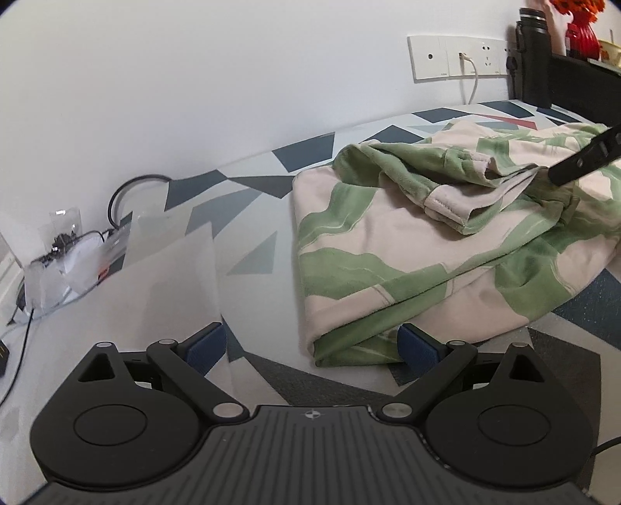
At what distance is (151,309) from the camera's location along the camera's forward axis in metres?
0.232

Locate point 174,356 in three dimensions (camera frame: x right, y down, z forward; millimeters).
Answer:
(-44, 32, 82)

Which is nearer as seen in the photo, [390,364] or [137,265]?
[390,364]

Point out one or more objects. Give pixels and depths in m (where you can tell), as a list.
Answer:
- patterned cover (272, 171): 0.378 m
- garment (446, 249)
- sleeve (458, 194)

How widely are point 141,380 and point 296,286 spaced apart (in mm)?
141

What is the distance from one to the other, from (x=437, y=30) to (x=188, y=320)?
613mm

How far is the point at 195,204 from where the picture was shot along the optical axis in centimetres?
36.8

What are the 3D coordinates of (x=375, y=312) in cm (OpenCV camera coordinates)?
(3.4, 2.9, 14.8)

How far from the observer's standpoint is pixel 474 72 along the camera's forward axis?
1.377ft

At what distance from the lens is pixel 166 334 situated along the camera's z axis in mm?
203

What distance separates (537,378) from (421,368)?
0.172ft

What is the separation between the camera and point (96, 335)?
21.9cm

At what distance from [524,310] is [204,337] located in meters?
0.170

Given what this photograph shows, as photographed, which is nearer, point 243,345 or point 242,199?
point 243,345

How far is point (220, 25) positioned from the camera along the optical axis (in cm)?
31.4

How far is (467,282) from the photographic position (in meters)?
0.148

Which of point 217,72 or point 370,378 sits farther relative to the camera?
point 217,72

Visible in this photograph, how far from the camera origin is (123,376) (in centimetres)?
6.5
